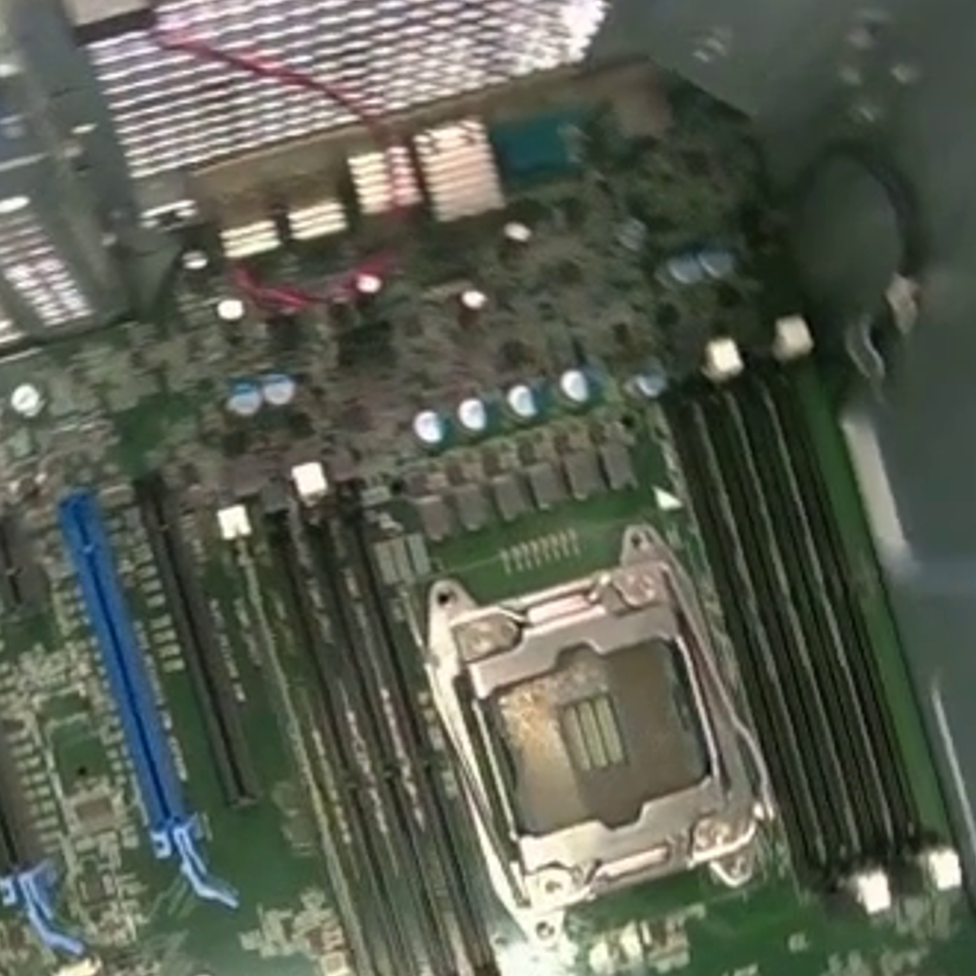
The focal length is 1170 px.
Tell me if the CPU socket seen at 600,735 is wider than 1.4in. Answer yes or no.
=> Yes
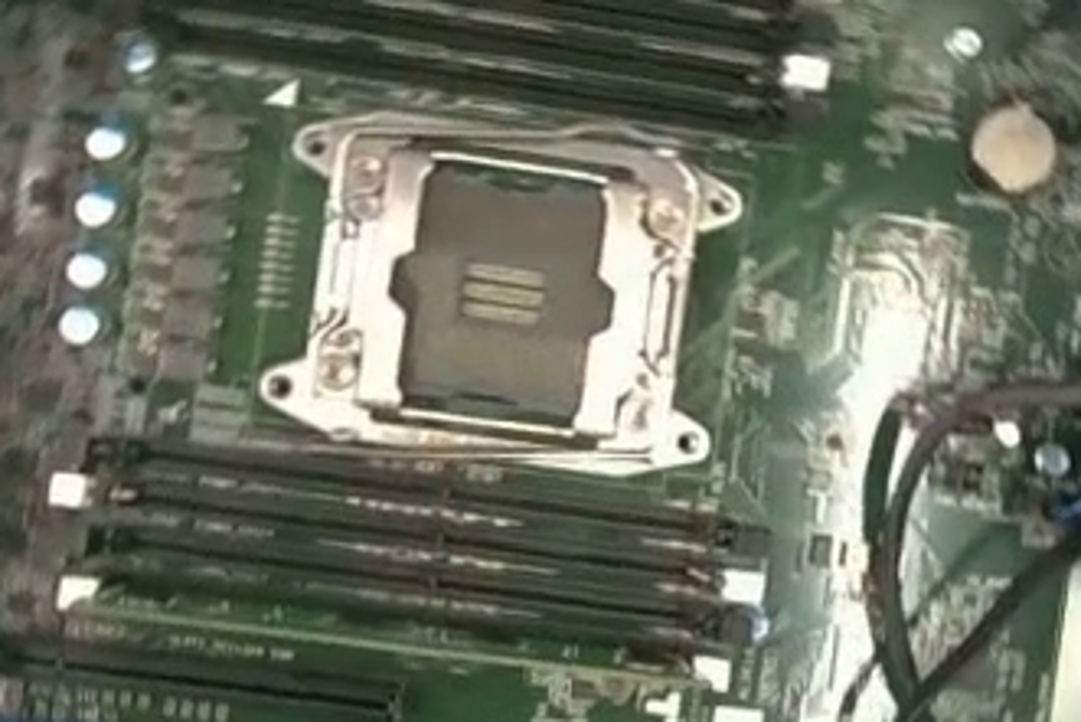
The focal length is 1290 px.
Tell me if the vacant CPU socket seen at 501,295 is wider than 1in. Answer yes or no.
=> Yes
